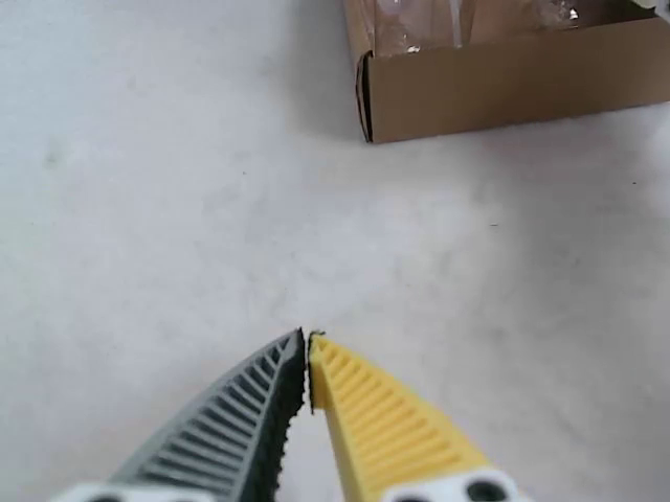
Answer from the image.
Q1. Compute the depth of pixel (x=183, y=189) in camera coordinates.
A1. About 244 mm from the camera.

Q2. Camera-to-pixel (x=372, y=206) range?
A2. I'd estimate 224 mm.

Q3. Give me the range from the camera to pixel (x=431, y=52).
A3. Depth: 198 mm.

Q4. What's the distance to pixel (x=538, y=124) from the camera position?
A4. The depth is 236 mm.

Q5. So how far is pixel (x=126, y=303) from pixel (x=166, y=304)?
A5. 19 mm

